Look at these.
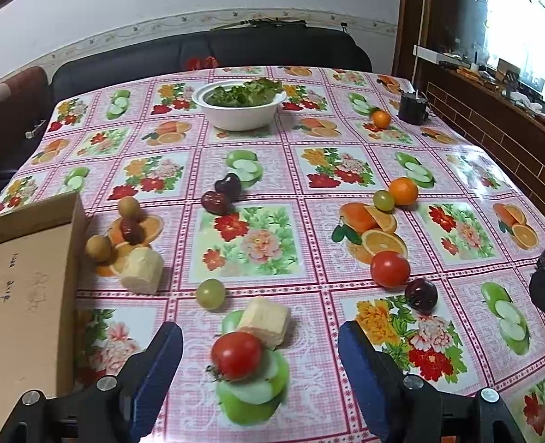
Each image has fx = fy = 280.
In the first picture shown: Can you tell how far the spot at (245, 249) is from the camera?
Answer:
Approximately 257 mm.
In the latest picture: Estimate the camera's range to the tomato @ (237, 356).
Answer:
Approximately 154 mm.
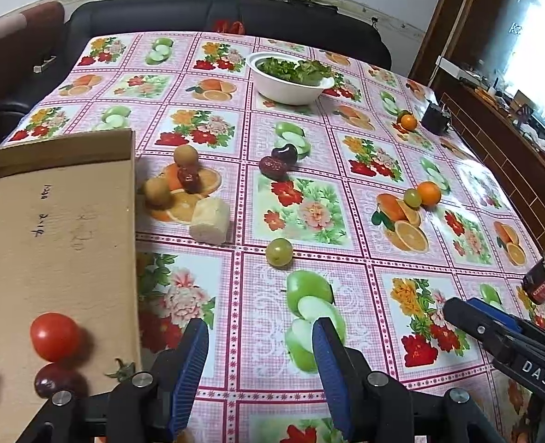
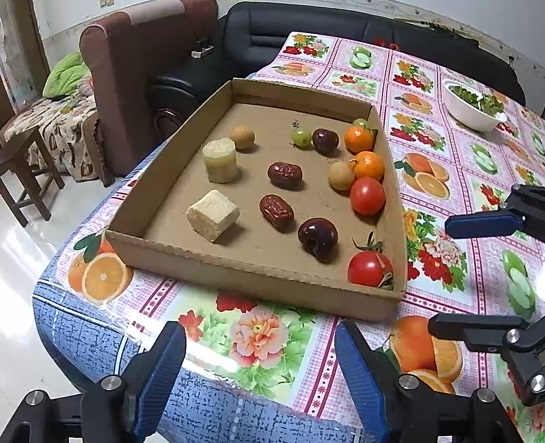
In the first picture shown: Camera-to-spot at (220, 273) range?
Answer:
Approximately 235 mm.
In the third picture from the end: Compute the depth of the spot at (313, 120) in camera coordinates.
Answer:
Approximately 483 mm.
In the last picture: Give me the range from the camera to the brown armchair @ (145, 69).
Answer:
Approximately 1171 mm.
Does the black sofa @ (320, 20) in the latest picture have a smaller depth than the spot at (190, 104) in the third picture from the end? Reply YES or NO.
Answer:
NO.
